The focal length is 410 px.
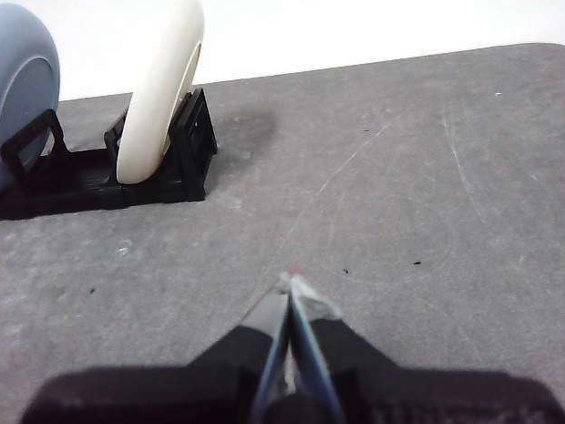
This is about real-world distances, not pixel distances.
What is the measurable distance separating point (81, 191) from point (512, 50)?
682 mm

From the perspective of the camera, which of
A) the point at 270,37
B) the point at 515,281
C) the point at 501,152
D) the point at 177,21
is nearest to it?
the point at 515,281

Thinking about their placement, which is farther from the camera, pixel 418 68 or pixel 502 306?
pixel 418 68

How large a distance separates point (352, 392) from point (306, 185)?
13.89 inches

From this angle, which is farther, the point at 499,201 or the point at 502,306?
the point at 499,201

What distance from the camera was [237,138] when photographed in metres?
0.529

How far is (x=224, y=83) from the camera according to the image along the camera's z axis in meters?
0.729

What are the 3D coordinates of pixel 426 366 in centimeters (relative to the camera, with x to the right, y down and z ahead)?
(8.2, 8.7, 23.3)

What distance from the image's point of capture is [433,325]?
255mm

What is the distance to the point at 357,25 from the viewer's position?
691mm

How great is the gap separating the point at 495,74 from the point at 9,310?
647 millimetres

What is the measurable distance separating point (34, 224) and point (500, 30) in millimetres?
748

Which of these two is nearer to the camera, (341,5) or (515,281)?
(515,281)

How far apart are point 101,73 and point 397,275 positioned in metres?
0.667

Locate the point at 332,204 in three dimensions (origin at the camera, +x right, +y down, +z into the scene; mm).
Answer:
(46, -7, 377)

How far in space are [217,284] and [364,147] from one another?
0.243 m

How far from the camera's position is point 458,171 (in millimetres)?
394

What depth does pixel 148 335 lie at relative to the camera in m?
0.278

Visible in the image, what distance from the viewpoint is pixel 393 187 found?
387mm

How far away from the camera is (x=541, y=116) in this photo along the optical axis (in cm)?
46.7

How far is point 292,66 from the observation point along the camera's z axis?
2.393ft

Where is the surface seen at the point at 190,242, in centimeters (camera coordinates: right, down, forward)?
(-7.9, 2.6, 35.7)

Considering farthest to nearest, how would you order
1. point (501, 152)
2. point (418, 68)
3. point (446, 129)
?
1. point (418, 68)
2. point (446, 129)
3. point (501, 152)
